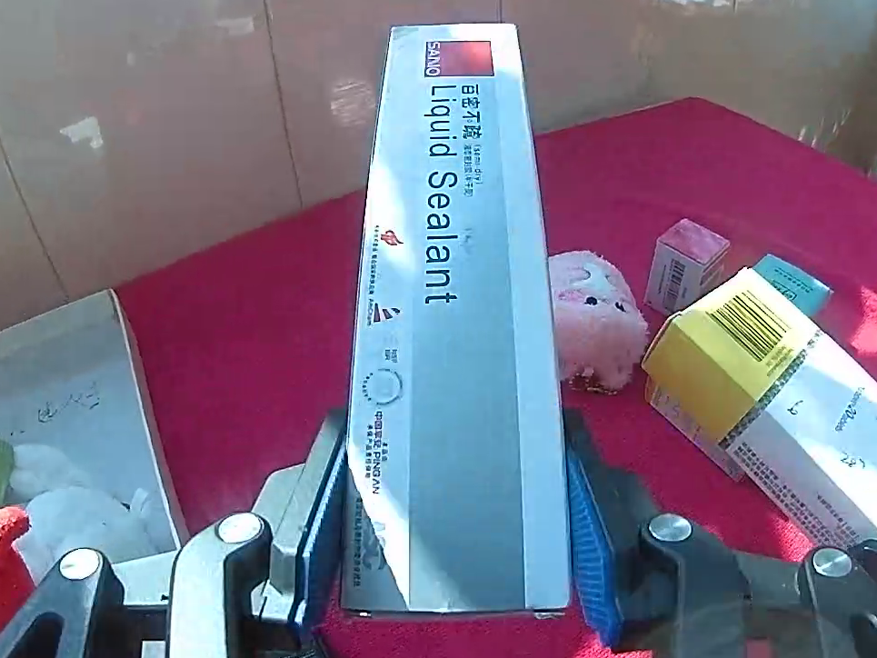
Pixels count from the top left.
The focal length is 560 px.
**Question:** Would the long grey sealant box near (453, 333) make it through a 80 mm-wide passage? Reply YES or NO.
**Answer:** YES

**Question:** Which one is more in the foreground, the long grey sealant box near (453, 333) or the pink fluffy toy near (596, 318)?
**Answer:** the long grey sealant box

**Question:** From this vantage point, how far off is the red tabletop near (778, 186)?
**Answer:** approximately 420 mm

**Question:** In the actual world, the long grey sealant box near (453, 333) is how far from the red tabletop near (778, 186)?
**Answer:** approximately 423 mm

